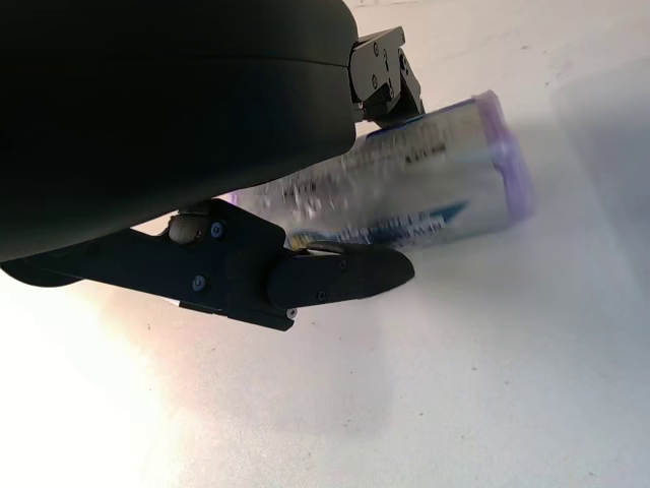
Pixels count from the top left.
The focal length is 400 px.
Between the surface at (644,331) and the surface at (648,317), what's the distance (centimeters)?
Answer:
The distance is about 0.5 cm.
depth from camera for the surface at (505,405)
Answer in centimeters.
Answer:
12.3 cm or so.
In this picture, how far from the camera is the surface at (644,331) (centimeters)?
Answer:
Close to 11.6 cm.
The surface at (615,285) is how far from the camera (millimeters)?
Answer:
Depth: 125 mm.
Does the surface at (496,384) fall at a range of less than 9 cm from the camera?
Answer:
no
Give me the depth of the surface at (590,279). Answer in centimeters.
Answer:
Roughly 12.9 cm.
